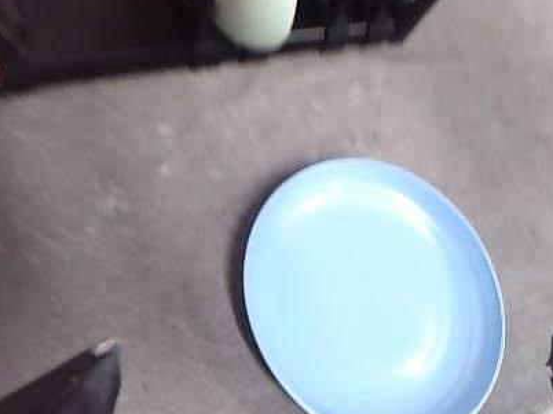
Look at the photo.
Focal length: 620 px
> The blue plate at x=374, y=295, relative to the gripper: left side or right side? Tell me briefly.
Right, no doubt.
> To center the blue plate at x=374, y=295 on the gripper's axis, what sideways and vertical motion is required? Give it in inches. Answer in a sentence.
Move the gripper 1.0 inches to the right and 5.7 inches down.
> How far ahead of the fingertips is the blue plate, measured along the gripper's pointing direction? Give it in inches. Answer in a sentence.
I'd say 11.5 inches.
